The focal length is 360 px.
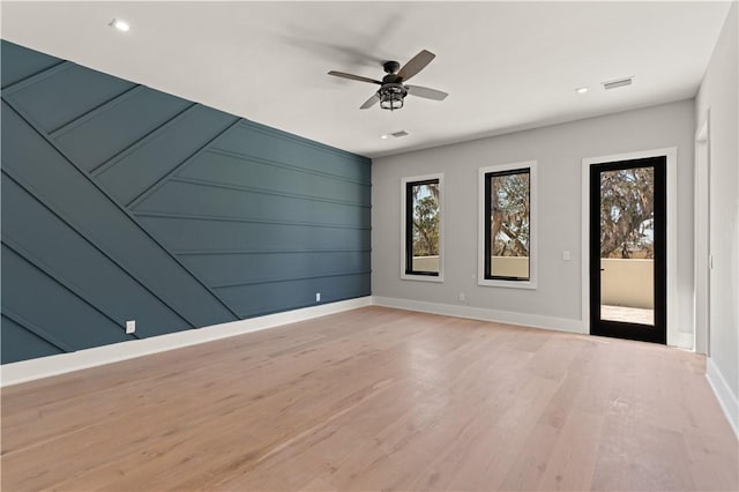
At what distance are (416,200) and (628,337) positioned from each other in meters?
3.92

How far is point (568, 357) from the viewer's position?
3910 mm

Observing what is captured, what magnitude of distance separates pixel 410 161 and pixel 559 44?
3.78 m

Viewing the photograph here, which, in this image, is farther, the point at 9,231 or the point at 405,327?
the point at 405,327

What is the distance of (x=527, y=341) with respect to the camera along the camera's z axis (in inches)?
180

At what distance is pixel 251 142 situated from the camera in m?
5.13

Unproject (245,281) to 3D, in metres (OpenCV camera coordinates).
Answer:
(-1.72, 0.49, 5.02)

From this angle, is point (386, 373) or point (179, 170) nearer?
point (386, 373)

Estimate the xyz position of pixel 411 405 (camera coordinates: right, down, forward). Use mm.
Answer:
(316, 1199, 2725)

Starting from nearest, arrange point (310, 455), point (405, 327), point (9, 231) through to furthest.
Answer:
point (310, 455) < point (9, 231) < point (405, 327)

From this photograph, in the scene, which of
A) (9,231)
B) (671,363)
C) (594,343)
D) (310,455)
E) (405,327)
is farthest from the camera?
(405,327)

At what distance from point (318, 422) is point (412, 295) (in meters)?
4.46

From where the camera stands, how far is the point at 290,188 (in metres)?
5.70

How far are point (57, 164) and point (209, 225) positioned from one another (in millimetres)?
1599

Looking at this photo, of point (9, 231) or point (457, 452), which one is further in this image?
point (9, 231)

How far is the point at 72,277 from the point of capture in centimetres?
345

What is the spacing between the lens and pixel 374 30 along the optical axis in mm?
2941

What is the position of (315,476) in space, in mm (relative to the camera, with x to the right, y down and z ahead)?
(-278, 1195, 1885)

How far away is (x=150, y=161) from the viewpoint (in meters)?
4.06

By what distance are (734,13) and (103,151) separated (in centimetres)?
540

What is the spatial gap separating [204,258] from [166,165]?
117 cm

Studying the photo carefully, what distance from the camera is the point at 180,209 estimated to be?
4.32 metres

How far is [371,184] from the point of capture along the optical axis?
7348 millimetres
